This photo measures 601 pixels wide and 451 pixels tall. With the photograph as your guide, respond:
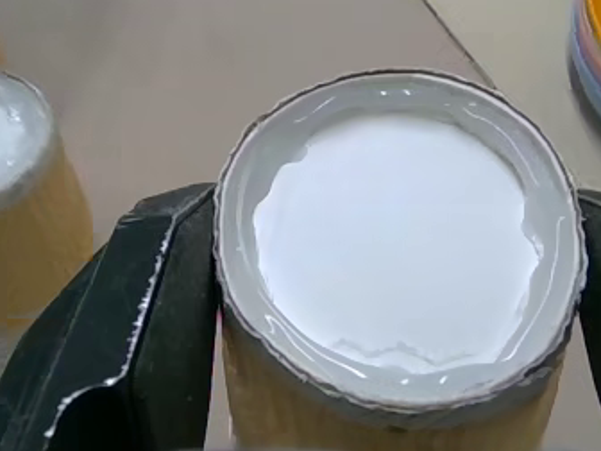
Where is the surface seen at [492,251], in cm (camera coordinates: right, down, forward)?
(2.4, 0.3, 8.7)

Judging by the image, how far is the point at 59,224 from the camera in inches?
9.28

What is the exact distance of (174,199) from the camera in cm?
9.0

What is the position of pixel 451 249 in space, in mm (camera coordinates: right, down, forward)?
(19, 3, 88)

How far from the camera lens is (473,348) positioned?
3.14 inches

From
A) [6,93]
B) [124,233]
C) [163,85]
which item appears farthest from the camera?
[163,85]

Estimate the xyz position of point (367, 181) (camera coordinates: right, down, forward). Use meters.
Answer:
(0.009, -0.006, 0.095)

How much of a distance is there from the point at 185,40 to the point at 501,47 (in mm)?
180

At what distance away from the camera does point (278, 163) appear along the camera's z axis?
0.10 meters

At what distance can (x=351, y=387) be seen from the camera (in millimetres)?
78

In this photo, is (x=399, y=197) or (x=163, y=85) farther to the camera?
(x=163, y=85)

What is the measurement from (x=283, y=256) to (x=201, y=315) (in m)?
0.01

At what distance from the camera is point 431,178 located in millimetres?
94

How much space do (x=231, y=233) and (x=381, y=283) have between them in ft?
0.07

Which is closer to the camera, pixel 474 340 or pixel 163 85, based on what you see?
pixel 474 340

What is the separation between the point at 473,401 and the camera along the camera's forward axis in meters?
0.08

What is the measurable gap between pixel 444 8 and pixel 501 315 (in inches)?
14.37

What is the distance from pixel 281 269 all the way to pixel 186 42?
0.30 m

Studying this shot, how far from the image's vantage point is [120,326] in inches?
2.56

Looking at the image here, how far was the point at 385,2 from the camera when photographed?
0.41 m

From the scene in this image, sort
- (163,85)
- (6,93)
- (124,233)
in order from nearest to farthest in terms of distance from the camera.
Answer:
(124,233), (6,93), (163,85)
